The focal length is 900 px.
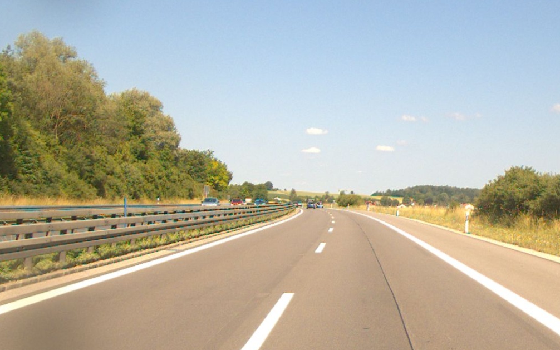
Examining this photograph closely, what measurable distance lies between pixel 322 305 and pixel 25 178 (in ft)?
201

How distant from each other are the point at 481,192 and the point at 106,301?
2075 inches

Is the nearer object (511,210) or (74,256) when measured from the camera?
(74,256)

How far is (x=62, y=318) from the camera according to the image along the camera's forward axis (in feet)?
38.3

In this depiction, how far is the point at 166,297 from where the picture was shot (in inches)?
549

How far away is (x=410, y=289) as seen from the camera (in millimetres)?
15414

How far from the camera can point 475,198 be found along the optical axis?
6606cm

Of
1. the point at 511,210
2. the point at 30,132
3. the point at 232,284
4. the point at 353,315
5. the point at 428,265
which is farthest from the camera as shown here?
the point at 30,132

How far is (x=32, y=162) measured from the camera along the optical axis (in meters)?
71.7

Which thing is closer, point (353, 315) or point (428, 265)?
point (353, 315)

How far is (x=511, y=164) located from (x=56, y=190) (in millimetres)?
41680

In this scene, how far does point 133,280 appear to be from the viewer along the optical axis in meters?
16.5

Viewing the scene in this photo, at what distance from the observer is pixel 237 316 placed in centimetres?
1184

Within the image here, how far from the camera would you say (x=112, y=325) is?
1100 centimetres

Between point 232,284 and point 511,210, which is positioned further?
point 511,210

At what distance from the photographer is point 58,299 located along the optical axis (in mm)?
13682

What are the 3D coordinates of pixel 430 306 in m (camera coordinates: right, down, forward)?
(2.18, 1.83, 12.89)

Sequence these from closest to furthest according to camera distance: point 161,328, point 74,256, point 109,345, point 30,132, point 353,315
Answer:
point 109,345, point 161,328, point 353,315, point 74,256, point 30,132

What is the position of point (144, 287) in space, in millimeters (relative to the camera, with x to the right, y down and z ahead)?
(-2281, 1825, 15587)

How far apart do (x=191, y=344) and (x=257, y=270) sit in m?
9.87

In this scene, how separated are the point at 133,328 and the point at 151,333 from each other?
0.50m

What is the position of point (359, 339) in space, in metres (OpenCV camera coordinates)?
(0.87, 1.72, 9.79)

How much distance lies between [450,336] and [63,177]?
73826 millimetres
